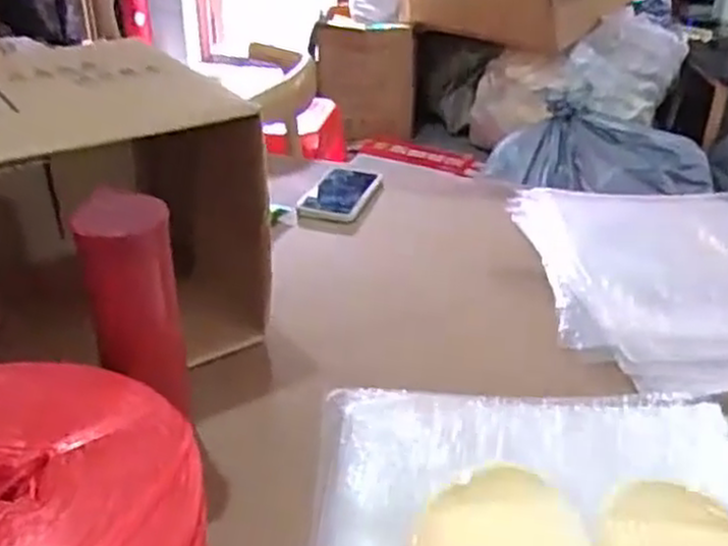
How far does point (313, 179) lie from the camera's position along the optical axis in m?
1.189

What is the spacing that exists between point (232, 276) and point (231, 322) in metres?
0.047

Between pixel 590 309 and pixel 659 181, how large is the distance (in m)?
1.796

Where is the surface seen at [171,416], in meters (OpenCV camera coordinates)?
(-0.125, 0.093, 0.508)

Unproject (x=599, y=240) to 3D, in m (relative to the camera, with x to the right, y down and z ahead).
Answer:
(0.317, -0.043, 1.055)

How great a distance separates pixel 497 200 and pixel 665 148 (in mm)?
1651

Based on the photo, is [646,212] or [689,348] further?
[646,212]

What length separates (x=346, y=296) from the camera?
2.964 ft

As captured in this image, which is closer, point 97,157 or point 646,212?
point 97,157

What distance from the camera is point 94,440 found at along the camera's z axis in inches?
19.67

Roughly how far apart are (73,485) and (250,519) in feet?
0.886

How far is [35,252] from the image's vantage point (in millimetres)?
906

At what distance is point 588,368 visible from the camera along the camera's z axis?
31.27 inches

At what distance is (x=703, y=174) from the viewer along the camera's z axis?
2508 mm

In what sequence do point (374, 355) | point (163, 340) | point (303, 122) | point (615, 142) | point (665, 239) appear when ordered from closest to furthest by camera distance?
point (163, 340), point (374, 355), point (665, 239), point (303, 122), point (615, 142)

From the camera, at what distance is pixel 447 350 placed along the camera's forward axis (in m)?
0.837

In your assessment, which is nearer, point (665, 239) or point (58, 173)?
point (58, 173)

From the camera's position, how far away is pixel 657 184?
2491 mm

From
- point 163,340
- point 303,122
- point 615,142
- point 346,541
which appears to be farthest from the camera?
point 615,142

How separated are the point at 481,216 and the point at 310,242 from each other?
25.6 cm

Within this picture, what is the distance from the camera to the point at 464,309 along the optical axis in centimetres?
90.3

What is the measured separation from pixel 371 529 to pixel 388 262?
1.597ft

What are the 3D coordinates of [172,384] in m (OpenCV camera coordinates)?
(-0.155, 0.090, 0.635)
